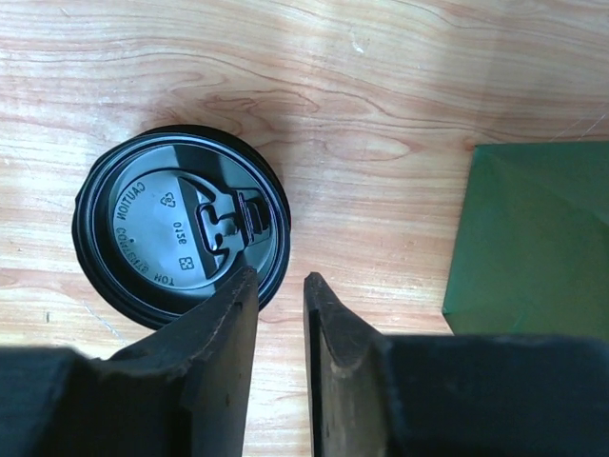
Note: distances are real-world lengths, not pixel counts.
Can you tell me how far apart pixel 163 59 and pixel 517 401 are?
187 mm

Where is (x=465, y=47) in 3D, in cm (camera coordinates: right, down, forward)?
(7.4, -8.4, 18.8)

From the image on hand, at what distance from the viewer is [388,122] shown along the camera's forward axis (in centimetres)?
20.0

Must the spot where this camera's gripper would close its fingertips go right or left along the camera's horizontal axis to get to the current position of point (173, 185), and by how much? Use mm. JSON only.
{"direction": "left", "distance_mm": 45}

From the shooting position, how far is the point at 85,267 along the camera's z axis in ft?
0.570

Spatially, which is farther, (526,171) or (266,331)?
(266,331)

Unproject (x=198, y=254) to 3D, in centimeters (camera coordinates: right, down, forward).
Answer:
(-4.7, 1.2, 18.0)

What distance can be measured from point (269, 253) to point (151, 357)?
0.365 feet

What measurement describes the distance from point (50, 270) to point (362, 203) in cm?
17.2

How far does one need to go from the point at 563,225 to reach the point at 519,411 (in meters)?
0.141

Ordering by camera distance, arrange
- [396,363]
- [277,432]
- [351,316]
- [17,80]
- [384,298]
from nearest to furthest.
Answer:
[396,363]
[351,316]
[17,80]
[384,298]
[277,432]

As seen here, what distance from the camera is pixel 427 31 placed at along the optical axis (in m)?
0.183

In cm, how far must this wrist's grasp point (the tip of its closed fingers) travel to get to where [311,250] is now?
8.1

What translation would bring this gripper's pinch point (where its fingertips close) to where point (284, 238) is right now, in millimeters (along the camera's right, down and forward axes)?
(1, -13, 28)

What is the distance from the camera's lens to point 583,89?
20.3 centimetres

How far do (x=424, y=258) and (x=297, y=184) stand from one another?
0.292 feet

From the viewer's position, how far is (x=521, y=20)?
185 millimetres

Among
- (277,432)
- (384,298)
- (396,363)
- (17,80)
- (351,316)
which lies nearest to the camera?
(396,363)

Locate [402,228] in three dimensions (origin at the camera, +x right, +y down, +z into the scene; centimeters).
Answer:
(5.4, 0.0, 22.8)

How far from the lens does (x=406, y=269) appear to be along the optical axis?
241mm

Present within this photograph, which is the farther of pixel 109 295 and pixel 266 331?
pixel 266 331

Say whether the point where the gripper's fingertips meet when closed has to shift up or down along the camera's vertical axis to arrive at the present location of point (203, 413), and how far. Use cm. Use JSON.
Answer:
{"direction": "down", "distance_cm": 1.7}

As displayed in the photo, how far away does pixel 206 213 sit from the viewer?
17.2cm

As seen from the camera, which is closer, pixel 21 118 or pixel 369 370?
pixel 369 370

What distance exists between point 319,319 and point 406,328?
185 mm

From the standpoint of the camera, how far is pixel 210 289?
0.612 feet

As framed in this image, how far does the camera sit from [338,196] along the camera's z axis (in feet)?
0.708
